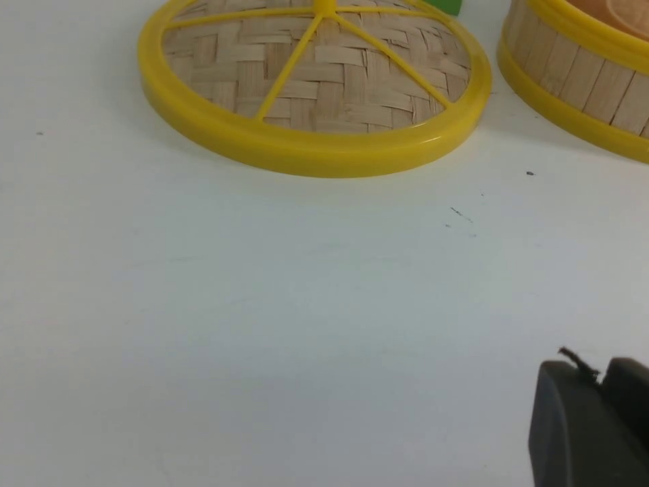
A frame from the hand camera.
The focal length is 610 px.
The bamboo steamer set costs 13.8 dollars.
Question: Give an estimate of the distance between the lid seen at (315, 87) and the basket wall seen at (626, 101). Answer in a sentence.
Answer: The distance from the lid seen at (315, 87) to the basket wall seen at (626, 101) is 182mm.

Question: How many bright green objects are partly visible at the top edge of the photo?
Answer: Just one

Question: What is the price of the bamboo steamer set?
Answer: 13.8 dollars

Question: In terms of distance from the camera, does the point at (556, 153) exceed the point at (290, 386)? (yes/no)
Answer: yes

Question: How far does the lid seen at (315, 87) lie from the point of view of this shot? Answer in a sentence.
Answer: In this image, the depth of the lid seen at (315, 87) is roughly 343mm.

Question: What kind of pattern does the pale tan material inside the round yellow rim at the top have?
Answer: Woven

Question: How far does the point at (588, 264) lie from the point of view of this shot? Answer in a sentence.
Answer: From the viewpoint of this photo, the point at (588, 264) is 297mm away.

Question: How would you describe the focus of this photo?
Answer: The photo is slightly soft, but the objects are still easy to make out.

